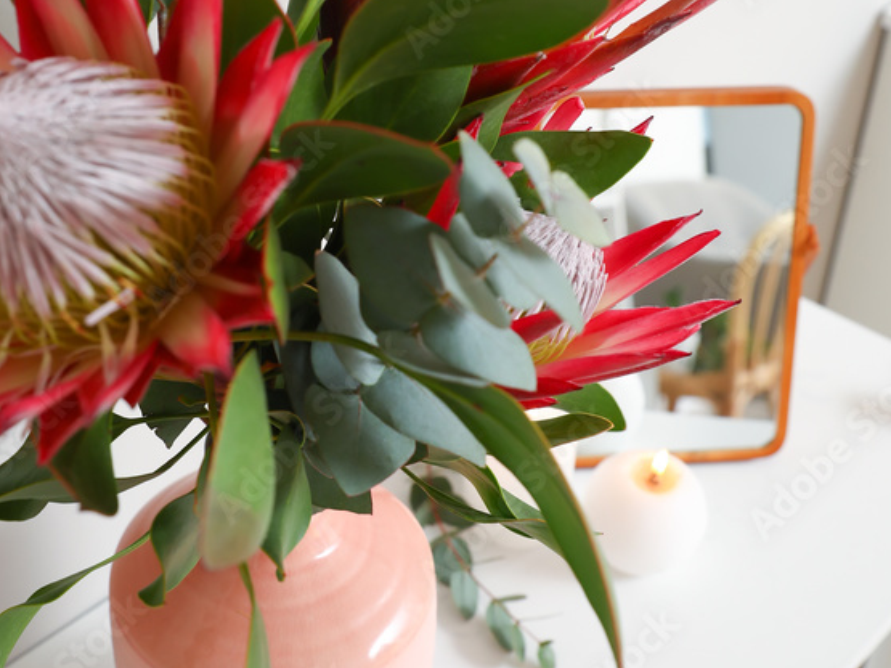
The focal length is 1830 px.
Question: the lit candle at (646, 511) how wide
Report lengths in m.
Answer: 0.08 m

Question: Could you work out the distance between the mirror at (740, 262) and the wooden mirror frame at (798, 244), in m?
Answer: 0.05 m

Question: At what distance from the camera does the mirror at (740, 262) appear, in m?
Answer: 1.39 m

